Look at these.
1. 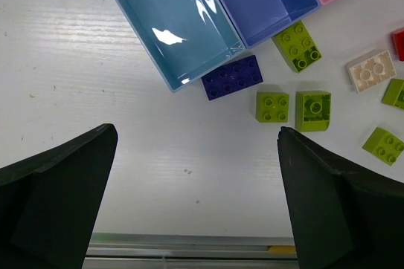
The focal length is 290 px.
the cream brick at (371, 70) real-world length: 51 millimetres
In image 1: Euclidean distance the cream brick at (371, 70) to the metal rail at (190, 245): 293 millimetres
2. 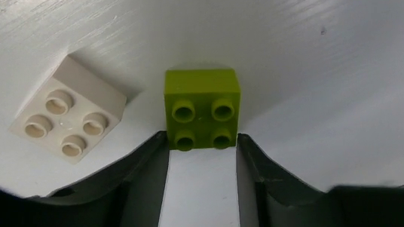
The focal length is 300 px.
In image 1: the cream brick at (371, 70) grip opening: 34 millimetres
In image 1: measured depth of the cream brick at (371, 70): 317 millimetres
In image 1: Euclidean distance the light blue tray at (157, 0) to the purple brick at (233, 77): 113 millimetres
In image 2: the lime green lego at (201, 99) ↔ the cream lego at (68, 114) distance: 56 millimetres
